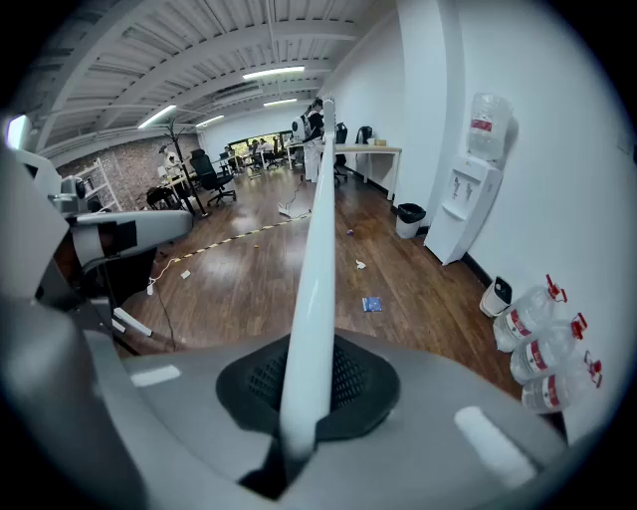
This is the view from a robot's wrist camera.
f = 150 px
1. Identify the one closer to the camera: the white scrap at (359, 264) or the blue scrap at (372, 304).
blue scrap
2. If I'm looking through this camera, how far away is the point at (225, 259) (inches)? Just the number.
55.1
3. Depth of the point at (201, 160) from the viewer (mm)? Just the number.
2300
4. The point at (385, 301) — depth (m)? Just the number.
0.929
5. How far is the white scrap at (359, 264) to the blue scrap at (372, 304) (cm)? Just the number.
36.7
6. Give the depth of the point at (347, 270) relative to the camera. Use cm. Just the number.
116.3
